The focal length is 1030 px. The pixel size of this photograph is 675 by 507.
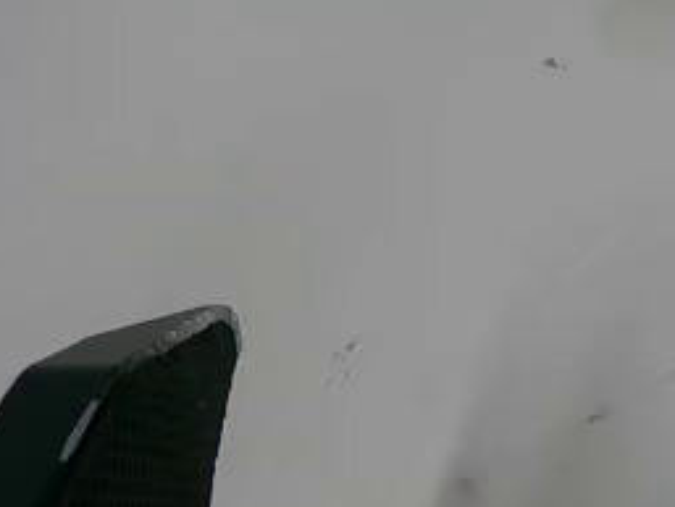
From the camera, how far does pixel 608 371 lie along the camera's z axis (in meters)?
0.168

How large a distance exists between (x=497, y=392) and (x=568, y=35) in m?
0.098

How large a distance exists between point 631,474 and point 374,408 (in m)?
0.044

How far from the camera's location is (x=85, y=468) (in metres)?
0.070

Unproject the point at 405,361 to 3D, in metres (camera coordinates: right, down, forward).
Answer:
(0.012, 0.018, 0.179)

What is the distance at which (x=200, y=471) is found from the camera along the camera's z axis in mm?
94

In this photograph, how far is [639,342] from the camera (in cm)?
17.0

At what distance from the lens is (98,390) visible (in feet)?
0.244

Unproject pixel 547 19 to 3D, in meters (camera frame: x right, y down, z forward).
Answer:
(0.049, -0.054, 0.237)

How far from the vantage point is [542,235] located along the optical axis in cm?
19.2

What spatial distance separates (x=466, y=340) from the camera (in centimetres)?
17.9

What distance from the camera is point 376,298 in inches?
7.48

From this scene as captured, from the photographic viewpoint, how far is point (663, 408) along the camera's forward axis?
161 millimetres

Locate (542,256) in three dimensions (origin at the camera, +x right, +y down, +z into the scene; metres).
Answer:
(0.038, 0.000, 0.188)
